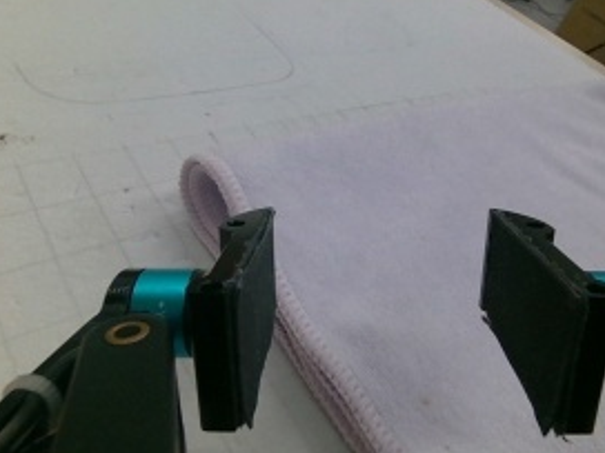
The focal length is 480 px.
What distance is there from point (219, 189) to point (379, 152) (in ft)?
0.339

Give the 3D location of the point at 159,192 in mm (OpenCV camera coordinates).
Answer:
(-56, -14, 194)

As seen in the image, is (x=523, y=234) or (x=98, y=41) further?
(x=98, y=41)

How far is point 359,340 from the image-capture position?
16.4 centimetres

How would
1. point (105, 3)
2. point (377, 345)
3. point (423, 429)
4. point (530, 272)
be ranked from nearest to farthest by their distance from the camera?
point (530, 272) → point (423, 429) → point (377, 345) → point (105, 3)

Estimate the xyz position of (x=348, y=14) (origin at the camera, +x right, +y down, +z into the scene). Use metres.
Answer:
(0.037, -0.167, 0.377)

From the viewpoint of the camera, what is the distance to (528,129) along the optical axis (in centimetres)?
31.0

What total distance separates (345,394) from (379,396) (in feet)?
0.054

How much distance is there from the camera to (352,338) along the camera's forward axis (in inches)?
6.46

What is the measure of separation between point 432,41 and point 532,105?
10.1 centimetres

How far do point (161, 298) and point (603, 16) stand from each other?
314.3 centimetres

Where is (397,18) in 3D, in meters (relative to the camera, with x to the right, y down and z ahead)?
(0.080, -0.174, 0.398)

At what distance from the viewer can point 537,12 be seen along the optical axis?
2.886m

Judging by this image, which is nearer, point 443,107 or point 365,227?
point 365,227

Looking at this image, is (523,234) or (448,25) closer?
(523,234)

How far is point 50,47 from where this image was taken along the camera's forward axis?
244 millimetres

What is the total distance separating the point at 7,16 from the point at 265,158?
0.522 feet

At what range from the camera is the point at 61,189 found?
0.598 feet

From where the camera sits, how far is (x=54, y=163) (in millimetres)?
191

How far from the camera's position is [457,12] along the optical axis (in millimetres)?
459

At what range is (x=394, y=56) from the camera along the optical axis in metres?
0.343

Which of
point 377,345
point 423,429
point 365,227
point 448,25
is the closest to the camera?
point 423,429

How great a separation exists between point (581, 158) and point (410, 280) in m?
0.192
